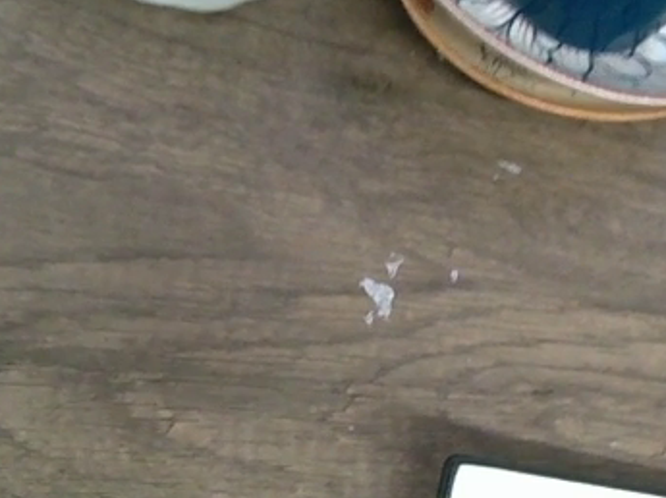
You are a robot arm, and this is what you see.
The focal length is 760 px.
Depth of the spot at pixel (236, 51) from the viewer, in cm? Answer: 31 centimeters.
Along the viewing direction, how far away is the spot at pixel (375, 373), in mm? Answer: Depth: 270 millimeters.
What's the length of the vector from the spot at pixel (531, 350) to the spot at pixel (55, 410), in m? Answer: ~0.17 meters
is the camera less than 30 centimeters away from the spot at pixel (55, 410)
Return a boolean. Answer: true
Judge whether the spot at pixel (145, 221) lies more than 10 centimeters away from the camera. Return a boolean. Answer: true
